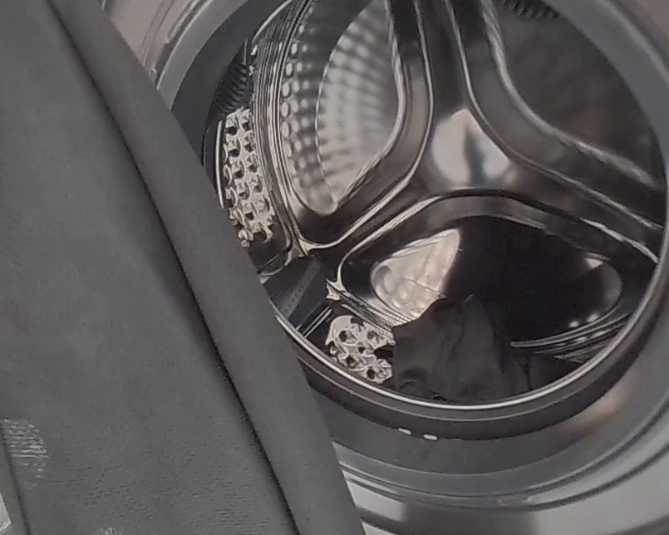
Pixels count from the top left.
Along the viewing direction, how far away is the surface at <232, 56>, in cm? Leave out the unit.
23.9

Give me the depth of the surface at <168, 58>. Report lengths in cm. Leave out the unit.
21.5

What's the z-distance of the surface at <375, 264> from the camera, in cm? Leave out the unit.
57.4

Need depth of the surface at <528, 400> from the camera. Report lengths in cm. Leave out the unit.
29.3

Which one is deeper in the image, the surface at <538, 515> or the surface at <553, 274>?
surface at <553, 274>

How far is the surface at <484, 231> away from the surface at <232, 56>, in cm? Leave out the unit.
34.0

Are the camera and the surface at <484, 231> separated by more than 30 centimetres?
Yes.

